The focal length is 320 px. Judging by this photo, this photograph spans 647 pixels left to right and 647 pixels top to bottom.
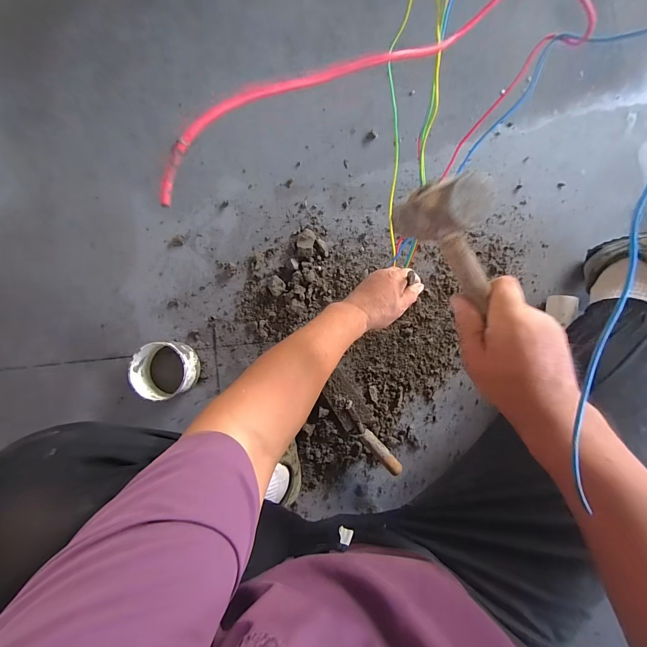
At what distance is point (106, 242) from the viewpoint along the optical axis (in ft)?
2.24

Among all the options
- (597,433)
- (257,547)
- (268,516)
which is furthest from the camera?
(268,516)

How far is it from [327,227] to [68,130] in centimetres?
59.1

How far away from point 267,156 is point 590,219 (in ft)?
2.26

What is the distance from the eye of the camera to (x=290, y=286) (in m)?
0.65

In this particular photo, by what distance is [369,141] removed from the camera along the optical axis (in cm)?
67.8

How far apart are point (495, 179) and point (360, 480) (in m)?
0.68

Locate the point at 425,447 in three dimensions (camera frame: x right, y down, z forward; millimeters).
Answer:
(205, 250, 632)

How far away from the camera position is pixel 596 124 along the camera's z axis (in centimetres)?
67.2

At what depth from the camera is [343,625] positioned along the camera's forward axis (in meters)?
0.20

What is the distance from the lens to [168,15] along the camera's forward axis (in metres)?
0.71

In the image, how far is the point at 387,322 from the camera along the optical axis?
1.498 feet

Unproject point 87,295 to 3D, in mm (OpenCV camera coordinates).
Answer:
(-501, -59, 674)

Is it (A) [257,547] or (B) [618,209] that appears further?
(B) [618,209]

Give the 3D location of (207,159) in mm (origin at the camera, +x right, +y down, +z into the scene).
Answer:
(-249, -354, 687)

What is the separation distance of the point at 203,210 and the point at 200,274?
0.456 feet

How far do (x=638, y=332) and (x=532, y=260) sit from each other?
0.741 ft

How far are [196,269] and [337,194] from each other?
338 mm

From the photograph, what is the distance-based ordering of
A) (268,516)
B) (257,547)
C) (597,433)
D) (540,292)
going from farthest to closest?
(540,292), (268,516), (257,547), (597,433)

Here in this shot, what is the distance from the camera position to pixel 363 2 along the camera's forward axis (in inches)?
27.03

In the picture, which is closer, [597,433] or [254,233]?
[597,433]

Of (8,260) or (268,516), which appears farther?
(8,260)

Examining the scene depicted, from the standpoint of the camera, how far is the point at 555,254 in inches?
25.45
